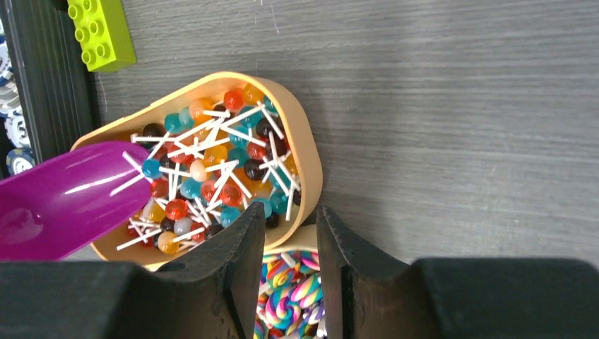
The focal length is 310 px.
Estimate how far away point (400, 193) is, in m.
0.183
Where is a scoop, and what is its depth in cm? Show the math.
Location: (61, 210)
Edges: (53, 158), (90, 241)
Apparent size = sqrt((90 - 53)^2 + (241 - 158)^2) = 91 px
Real size ≈ 5.6 cm
Depth = focal length * real size / apparent size = 310 * 5.6 / 91 = 19.1 cm
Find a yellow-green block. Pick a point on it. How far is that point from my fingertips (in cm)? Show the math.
Where the fingertips would meet: at (289, 210), depth ≈ 14.9 cm
Yellow-green block: at (102, 37), depth ≈ 21.7 cm
Ahead = object depth - fingertip depth = 21.7 - 14.9 = 6.8 cm
Right of the fingertips ≈ -13.5 cm
Down from the fingertips ≈ -11.6 cm
Total distance = sqrt(ahead^2 + right^2 + down^2) = sqrt(6.8^2 + (-13.5)^2 + (-11.6)^2) = 19.1 cm
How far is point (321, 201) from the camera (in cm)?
20.3
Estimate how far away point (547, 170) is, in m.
0.154
